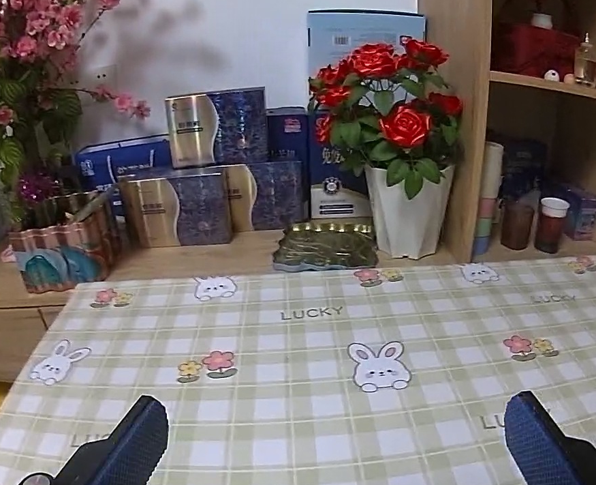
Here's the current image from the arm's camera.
Prompt: What's nearer the camera in this picture, the surface at <263, 140> or the surface at <8, 243>? Return JSON.
Response: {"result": "surface at <263, 140>"}

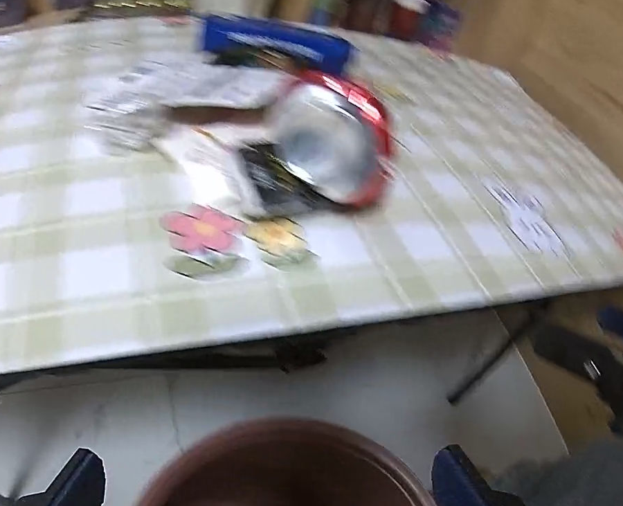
Prompt: What's nearer the camera in this picture, the surface at <488, 205> or the surface at <17, 237>? Return JSON.
Response: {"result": "surface at <17, 237>"}

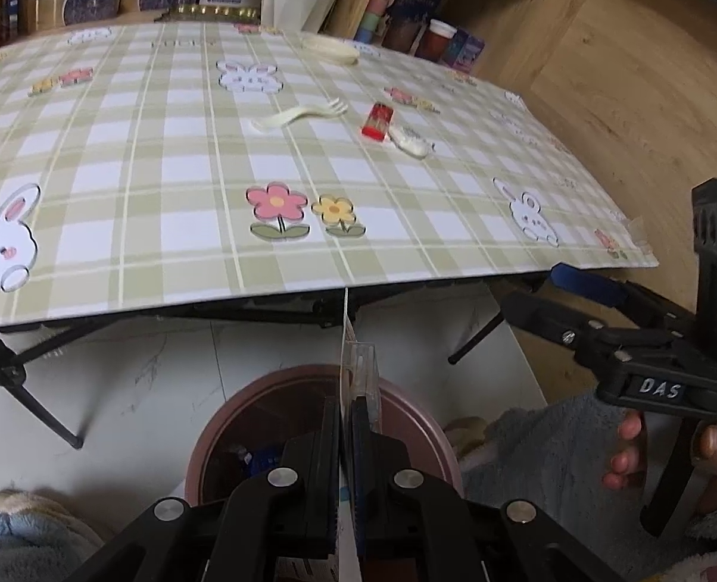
Prompt: What's nearer the camera in this picture, the surface at <619, 348> or the surface at <312, 530>? Return JSON.
Response: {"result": "surface at <312, 530>"}

